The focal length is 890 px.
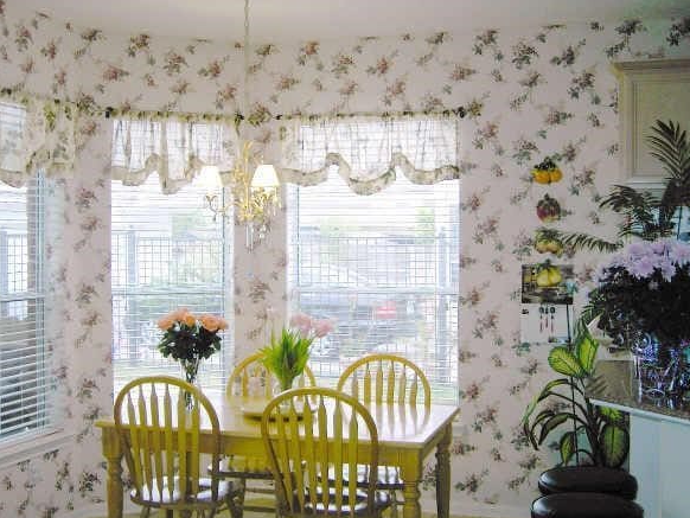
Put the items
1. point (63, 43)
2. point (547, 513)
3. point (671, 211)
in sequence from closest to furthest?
1. point (547, 513)
2. point (671, 211)
3. point (63, 43)

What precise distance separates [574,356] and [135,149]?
2581 mm

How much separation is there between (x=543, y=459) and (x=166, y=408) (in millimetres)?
2209

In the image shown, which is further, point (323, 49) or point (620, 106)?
point (323, 49)

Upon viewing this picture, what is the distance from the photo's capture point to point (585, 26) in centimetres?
469

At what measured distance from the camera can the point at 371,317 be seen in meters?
5.14

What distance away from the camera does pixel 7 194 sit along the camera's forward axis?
4.36 metres

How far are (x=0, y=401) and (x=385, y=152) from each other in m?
2.40

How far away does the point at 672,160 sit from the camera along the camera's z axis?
13.4 feet

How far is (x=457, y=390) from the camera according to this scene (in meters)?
4.97

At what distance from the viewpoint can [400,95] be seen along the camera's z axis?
16.3 feet

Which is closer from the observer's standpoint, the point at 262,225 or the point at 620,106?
the point at 620,106

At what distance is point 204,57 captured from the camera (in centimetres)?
508

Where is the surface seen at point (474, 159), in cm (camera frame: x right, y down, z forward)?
(71, -54, 486)

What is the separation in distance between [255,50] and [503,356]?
2.24m

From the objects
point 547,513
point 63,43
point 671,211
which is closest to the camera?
point 547,513

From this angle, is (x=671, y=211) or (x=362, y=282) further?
(x=362, y=282)

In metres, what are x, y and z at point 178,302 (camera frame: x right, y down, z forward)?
(-0.96, 0.25, 5.13)

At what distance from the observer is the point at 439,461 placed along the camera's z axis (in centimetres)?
401

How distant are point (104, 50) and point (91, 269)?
3.93 feet

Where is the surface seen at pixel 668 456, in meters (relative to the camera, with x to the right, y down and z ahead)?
(0.92, 0.57, 2.54)

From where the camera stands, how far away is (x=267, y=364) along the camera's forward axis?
390 centimetres

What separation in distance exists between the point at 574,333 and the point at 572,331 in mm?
21
